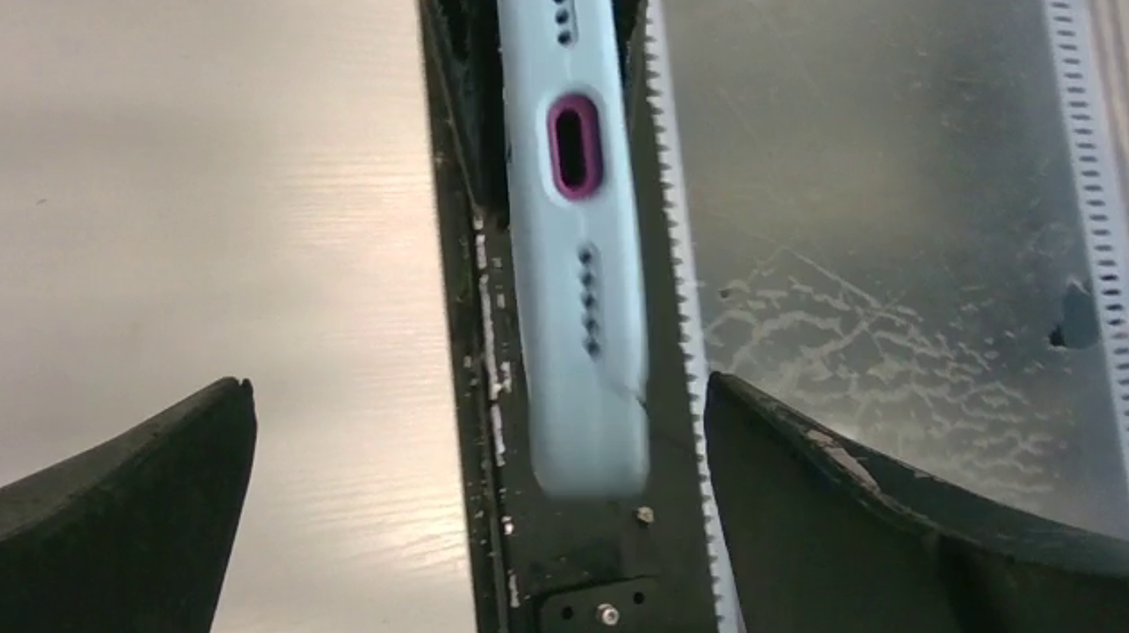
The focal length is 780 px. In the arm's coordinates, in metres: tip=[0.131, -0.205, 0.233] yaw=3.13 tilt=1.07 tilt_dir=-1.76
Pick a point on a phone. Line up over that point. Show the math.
Phone: pixel (577, 260)
Where the gripper would land: (335, 410)
Error right in the image ≈ -0.012 m (measured in the arm's xy plane; from this camera angle, the point appears right of the landing spot)
Error up in the image ≈ 0.010 m
Image right, in the arm's axes = (cos(yaw), sin(yaw)) = (cos(3.13), sin(3.13)) = (-1.000, 0.012)
Image up, in the arm's axes = (-sin(yaw), cos(yaw)) = (-0.012, -1.000)
Move = error right × image right + error up × image up = -0.012 × (-1.000, 0.012) + 0.010 × (-0.012, -1.000) = (0.012, -0.010) m
Target = tip + move = (0.131, -0.205) + (0.012, -0.010) = (0.143, -0.215) m
Length of the move = √(0.012² + (-0.010)²) = 0.016 m
Lined up to begin with (within 0.02 m)? 0.016 < 0.02, so yes
